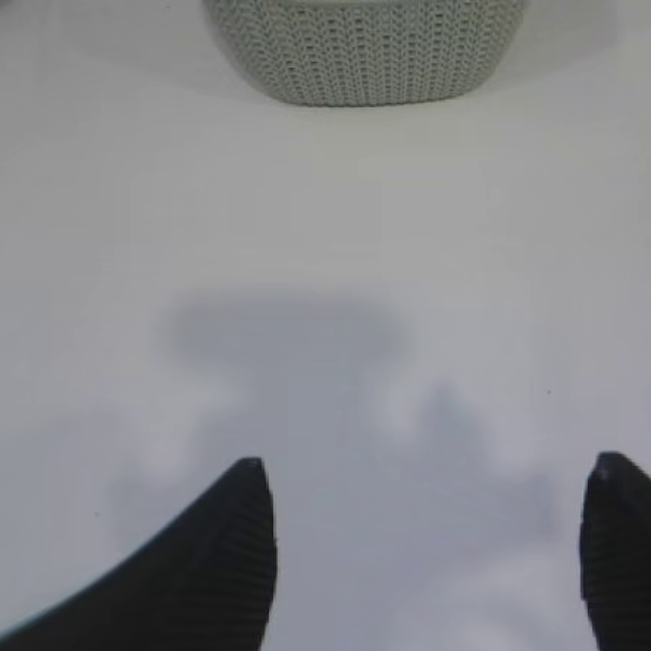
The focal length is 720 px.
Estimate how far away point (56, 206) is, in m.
0.325
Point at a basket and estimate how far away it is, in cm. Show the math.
Pixel: (372, 52)
Edge pixels: (234, 52), (503, 52)
Size in the image = 503 - 234 = 269 px
Physical size ≈ 11.9 cm
Distance from the camera = focal length · physical size / size in the image = 720 · 11.9 / 269 = 31.9 cm
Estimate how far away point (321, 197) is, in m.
0.329
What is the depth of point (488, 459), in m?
0.282
